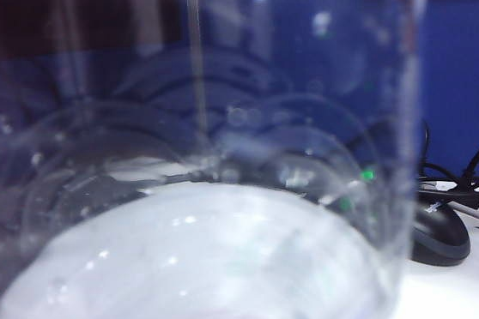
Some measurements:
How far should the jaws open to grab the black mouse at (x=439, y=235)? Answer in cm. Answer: 3.9cm
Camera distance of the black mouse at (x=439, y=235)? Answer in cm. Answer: 26.6cm
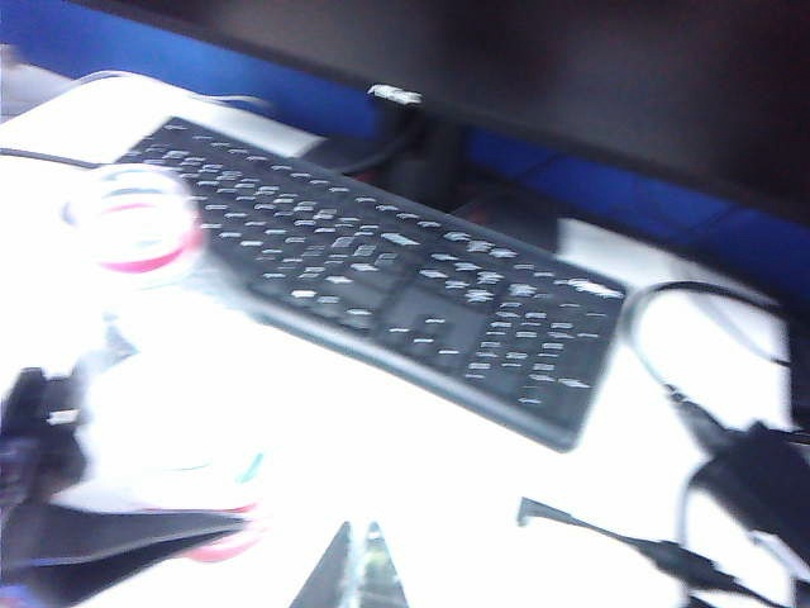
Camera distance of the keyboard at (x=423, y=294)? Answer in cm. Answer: 42.2cm
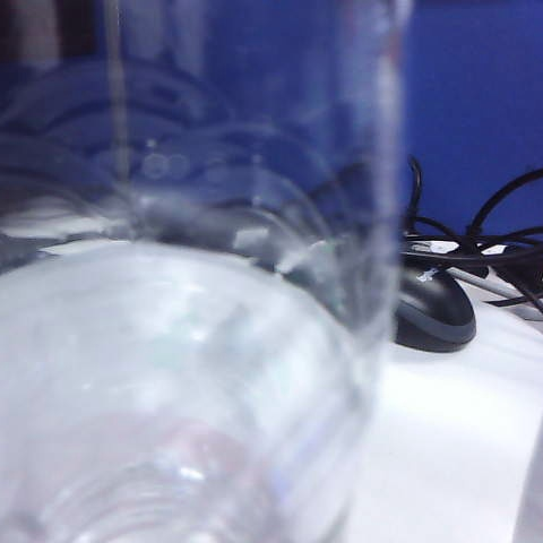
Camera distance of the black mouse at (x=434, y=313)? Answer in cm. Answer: 26.3cm
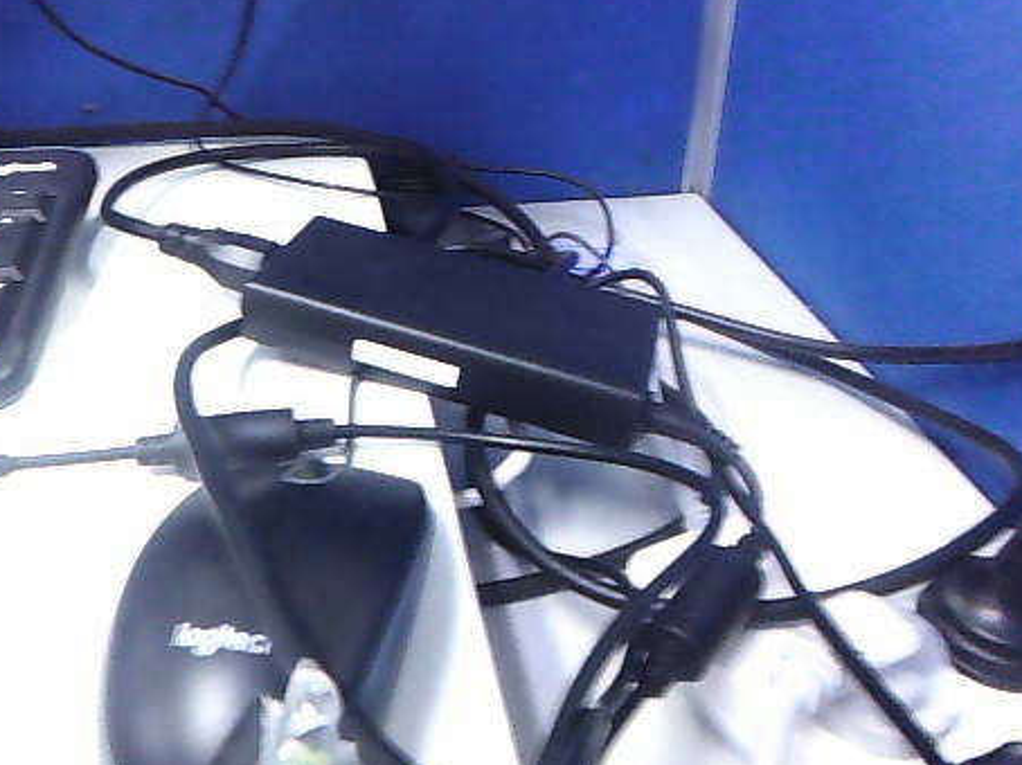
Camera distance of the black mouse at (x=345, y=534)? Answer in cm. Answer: 21.7cm
